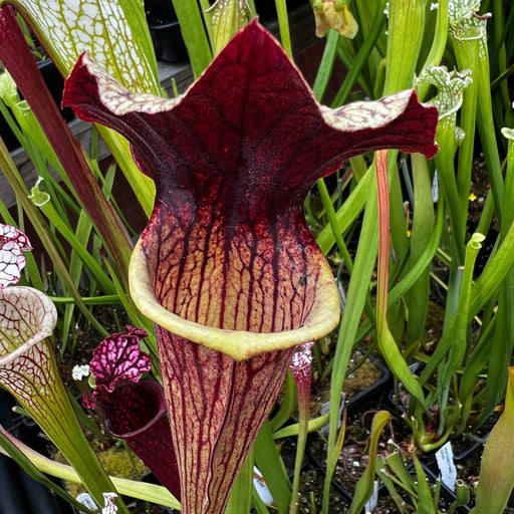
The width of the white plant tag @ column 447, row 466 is 15 mm.
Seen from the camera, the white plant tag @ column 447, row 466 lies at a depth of 985 mm.
